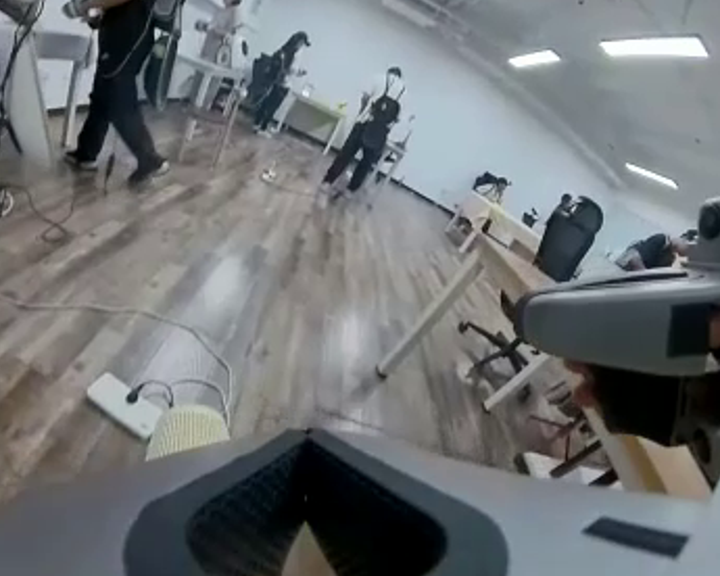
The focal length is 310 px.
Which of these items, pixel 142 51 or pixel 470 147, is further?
pixel 470 147

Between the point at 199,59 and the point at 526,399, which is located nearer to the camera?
the point at 526,399

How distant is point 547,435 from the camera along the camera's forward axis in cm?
178.0

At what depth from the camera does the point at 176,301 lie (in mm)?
1107

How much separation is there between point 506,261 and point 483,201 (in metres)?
3.576

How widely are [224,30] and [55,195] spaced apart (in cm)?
290.1

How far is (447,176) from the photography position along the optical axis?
580.9 centimetres

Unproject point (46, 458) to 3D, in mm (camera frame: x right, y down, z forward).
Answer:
(-733, 433, 477)

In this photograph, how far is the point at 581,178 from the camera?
562.6 centimetres

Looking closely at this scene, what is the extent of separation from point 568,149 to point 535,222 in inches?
65.35

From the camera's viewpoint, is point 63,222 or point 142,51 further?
point 142,51

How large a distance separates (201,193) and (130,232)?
784 mm

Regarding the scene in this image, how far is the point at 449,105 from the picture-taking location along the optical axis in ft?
16.819

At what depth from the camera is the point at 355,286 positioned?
1.987 meters

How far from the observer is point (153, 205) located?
1.509m

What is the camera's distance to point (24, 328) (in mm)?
635

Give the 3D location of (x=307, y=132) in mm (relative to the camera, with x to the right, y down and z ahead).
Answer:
(-904, -2904, 5382)

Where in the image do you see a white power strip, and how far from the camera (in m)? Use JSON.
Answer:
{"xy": [122, 408], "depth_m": 0.675}
